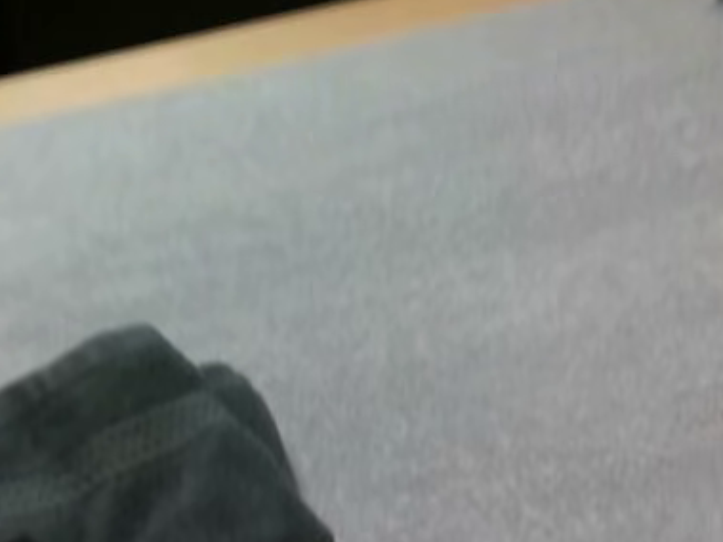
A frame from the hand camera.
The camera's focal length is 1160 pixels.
Q1. Report the point-to-point distance between the folded towel located at column 132, row 499 and pixel column 218, row 207. Don't use digits.
A1. Two hundred forty-nine millimetres

Q2. What's the distance to the folded towel located at column 132, row 499 from the camera position? Don't use digits.
A2. Five hundred six millimetres

Q3. Distance from camera: which is greater, pixel column 552, row 252 or pixel column 37, row 96?
A3. Pixel column 37, row 96

Q4. What's the z-distance of pixel column 535, row 527 from the camera? Don't use digits.
A4. Five hundred twenty-five millimetres

Q5. Is pixel column 41, row 479 farther from the camera than pixel column 218, row 207? Yes or no?
A5. No

Q6. Depth of pixel column 374, row 218 from the viewer? Don't use digits.
A6. Six hundred eighty-nine millimetres

